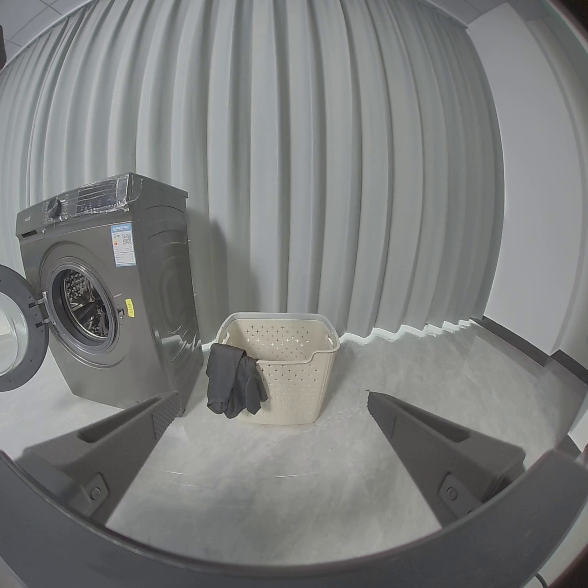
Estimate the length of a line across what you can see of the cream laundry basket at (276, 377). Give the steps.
Real size: about 42.5 cm
Edge pixels: (275, 424), (278, 313)
Size in pixels = sqrt((278 - 275)^2 + (424 - 313)^2) = 111 px
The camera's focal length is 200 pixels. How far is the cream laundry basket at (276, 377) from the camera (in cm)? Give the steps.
Depth = focal length * real size / size in pixels = 200 * 42.5 / 111 = 76.6 cm
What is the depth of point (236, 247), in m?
1.005
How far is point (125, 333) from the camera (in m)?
0.544
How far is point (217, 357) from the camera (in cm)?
55.8
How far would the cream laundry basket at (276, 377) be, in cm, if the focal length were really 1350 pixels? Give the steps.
Depth = focal length * real size / size in pixels = 1350 * 42.5 / 111 = 516.9 cm
